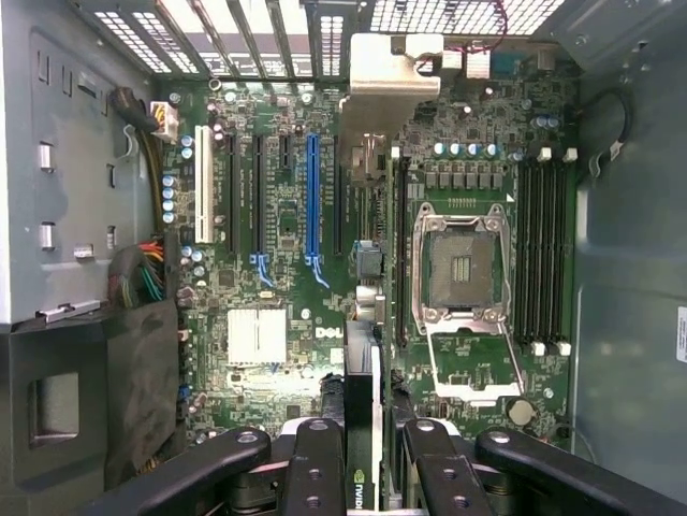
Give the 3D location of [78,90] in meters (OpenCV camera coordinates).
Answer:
(-0.145, -0.094, 0.230)

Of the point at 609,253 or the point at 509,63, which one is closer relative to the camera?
the point at 609,253

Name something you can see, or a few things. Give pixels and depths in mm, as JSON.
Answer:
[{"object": "gpu", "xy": [363, 419], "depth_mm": 126}]

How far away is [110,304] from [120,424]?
0.236 ft

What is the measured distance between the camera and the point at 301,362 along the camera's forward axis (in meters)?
0.330

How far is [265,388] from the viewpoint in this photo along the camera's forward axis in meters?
0.331

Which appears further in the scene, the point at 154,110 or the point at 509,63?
the point at 509,63

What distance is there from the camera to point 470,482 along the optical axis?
0.079m

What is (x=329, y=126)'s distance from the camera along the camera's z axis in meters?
0.323

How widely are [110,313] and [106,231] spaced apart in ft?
0.190

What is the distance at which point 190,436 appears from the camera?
0.332 metres

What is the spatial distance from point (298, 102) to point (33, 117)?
6.98 inches

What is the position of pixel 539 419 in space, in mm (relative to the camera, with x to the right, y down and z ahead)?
(159, 127, 339)

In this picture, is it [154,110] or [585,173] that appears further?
[585,173]

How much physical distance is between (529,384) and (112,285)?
31.4 centimetres

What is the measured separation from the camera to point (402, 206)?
32.5 centimetres

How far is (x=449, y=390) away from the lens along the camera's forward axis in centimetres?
28.8

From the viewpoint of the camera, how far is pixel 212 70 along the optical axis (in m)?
0.305
